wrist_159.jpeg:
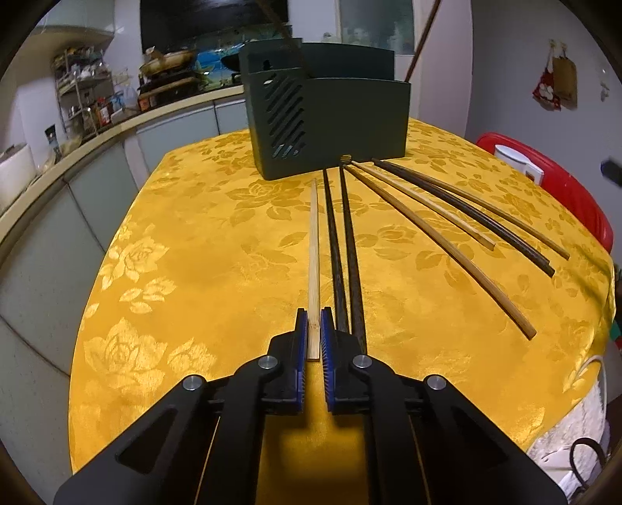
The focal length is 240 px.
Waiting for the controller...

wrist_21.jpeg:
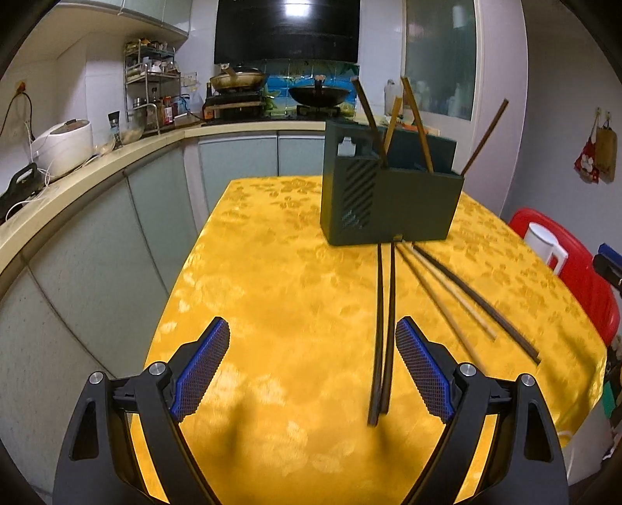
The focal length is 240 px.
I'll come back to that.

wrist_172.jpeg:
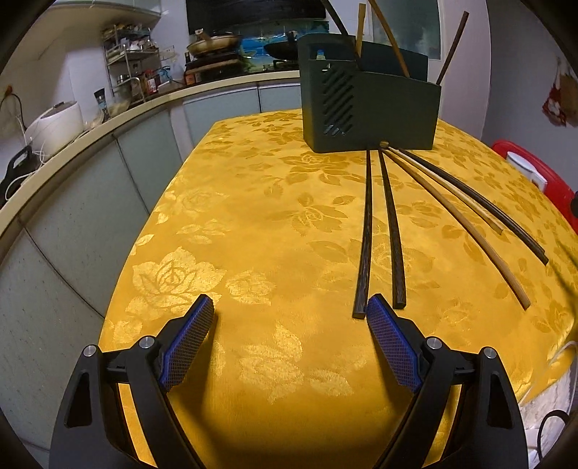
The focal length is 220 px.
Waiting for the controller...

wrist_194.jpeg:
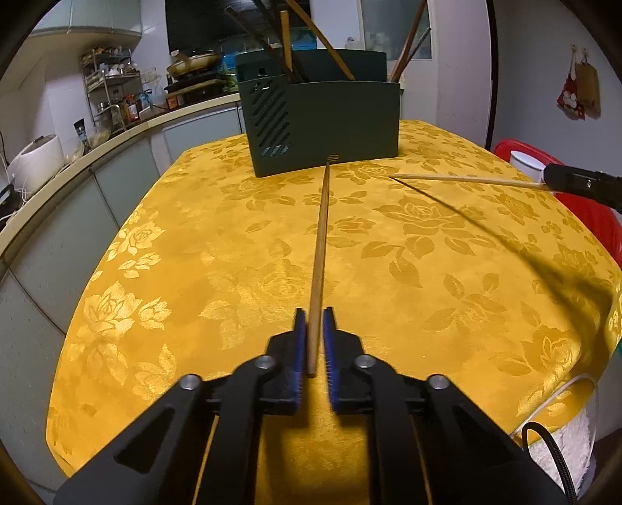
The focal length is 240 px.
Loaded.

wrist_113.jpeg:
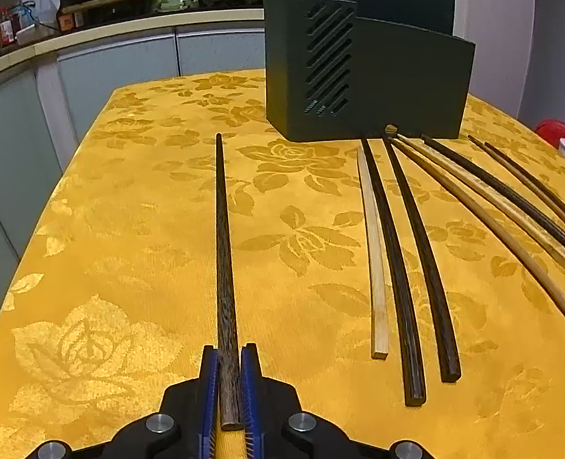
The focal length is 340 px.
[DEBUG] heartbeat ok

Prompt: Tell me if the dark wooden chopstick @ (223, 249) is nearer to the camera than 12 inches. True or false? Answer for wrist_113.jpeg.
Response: true

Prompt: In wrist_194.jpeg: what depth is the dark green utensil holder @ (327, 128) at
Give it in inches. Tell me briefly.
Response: Approximately 10.6 inches.

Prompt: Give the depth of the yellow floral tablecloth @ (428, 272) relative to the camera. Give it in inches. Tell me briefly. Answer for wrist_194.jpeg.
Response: 5.9 inches, roughly.

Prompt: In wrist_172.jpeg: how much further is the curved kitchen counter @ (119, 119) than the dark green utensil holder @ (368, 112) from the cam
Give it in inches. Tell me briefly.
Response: 9.4 inches more distance.

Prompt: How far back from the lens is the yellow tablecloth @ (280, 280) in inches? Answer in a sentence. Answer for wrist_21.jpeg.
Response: The depth is 10.8 inches.

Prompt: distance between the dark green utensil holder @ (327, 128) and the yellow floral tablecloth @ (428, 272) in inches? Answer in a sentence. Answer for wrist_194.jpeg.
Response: I'd say 8.5 inches.

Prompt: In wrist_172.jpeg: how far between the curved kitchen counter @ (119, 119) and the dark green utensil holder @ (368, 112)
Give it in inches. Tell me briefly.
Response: 28.6 inches

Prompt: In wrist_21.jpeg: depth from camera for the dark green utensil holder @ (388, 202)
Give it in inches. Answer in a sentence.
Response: It's about 11.9 inches away.

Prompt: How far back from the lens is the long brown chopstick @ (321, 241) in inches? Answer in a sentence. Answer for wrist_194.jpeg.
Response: The long brown chopstick @ (321, 241) sits about 7.2 inches away.

